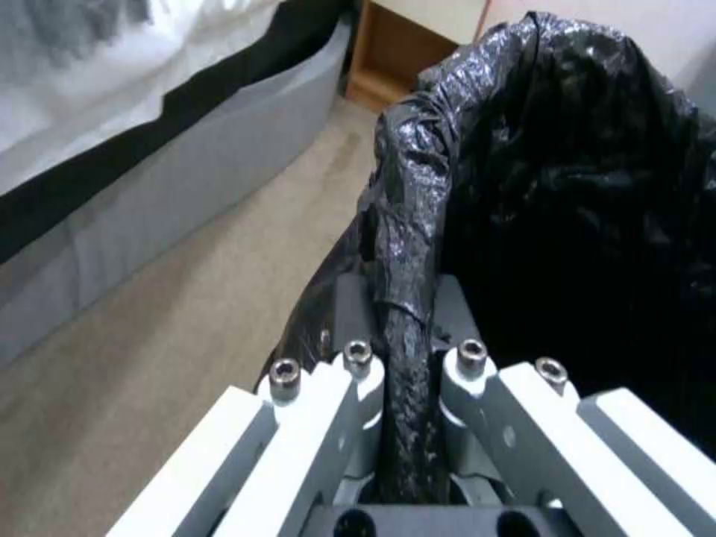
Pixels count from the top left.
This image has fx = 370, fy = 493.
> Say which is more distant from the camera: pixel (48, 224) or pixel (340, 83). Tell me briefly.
Pixel (340, 83), by depth.
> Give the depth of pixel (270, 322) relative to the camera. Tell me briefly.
Close to 649 mm.
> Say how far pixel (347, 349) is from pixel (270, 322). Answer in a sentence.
It's about 580 mm.
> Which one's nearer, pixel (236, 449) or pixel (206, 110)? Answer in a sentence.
Pixel (236, 449) is nearer the lens.
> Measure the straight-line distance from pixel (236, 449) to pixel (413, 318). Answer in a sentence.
The distance is about 50 mm.
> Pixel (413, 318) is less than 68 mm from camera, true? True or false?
False.
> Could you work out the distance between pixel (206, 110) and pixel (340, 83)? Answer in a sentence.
My estimate is 829 mm.
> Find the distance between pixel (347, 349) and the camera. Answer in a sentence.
Its depth is about 94 mm.
